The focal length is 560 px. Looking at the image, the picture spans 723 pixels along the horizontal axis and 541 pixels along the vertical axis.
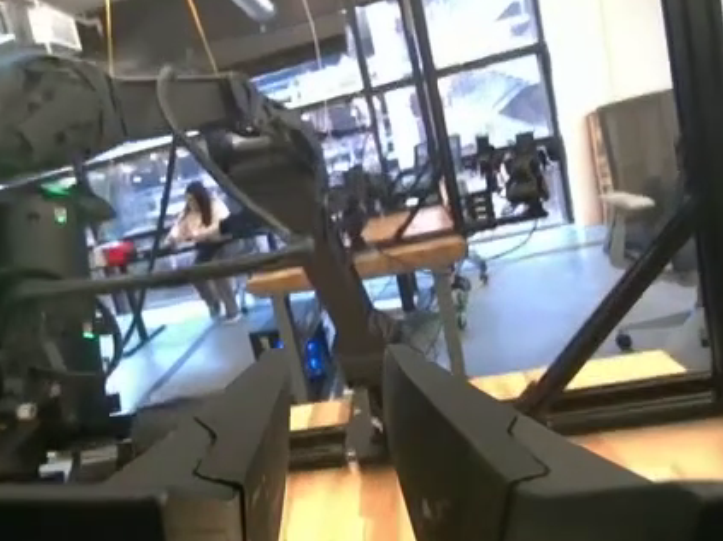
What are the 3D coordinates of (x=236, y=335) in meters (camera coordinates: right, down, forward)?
(-0.941, 0.488, 4.076)

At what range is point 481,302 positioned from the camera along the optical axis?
3.75m

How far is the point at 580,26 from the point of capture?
3951 millimetres

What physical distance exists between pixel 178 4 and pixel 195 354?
270.4cm

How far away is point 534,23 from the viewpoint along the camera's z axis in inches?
158.29

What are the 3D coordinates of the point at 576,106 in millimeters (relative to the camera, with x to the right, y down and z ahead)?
(1477, -1141, 4037)

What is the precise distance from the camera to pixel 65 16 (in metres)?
4.02

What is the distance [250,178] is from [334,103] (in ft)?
11.89

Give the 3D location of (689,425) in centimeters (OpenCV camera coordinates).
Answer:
(33.8, 16.2, 62.0)

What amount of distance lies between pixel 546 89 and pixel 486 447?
4390mm

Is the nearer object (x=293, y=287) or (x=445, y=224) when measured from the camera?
(x=293, y=287)

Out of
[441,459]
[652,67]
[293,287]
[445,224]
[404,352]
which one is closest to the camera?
[441,459]

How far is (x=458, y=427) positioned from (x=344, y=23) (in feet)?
14.10

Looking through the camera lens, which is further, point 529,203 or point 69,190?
point 529,203

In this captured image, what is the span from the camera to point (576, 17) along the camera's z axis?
3.95 m

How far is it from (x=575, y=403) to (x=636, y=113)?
248.0 centimetres

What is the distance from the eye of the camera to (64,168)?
0.891 feet

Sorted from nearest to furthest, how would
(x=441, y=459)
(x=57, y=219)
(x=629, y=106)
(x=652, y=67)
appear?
(x=441, y=459), (x=57, y=219), (x=629, y=106), (x=652, y=67)

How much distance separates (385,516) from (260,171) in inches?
14.28

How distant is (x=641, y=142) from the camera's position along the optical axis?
269.7 cm

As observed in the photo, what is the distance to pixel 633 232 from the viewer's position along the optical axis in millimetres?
2462

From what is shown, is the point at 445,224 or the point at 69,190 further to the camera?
the point at 445,224

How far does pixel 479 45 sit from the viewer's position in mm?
4085
